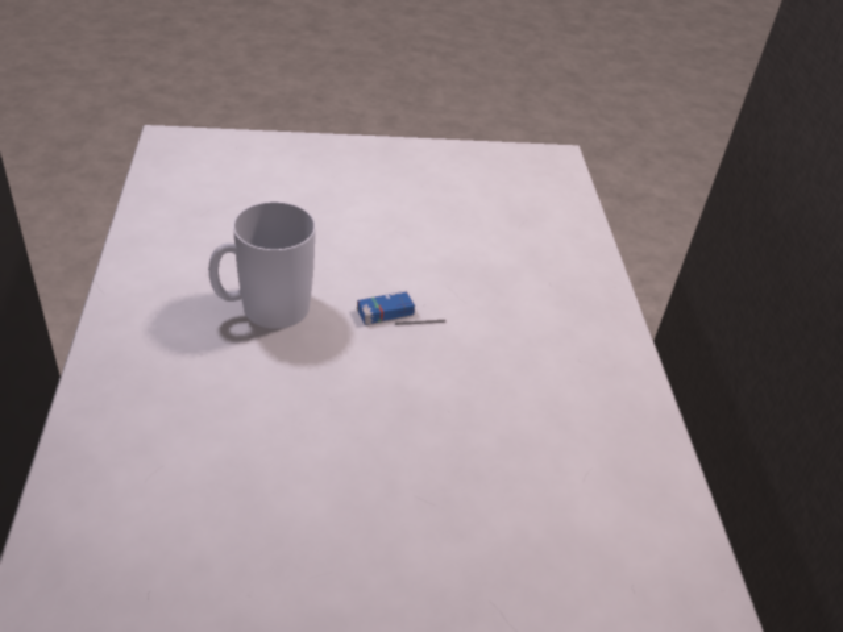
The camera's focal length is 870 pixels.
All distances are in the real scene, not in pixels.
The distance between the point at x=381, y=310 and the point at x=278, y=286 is 0.12 metres.
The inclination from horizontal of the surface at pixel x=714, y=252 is 90 degrees.
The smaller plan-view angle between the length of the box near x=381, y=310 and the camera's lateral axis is 22 degrees.
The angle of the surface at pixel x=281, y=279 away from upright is 2 degrees.
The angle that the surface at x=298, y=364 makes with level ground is 0 degrees.
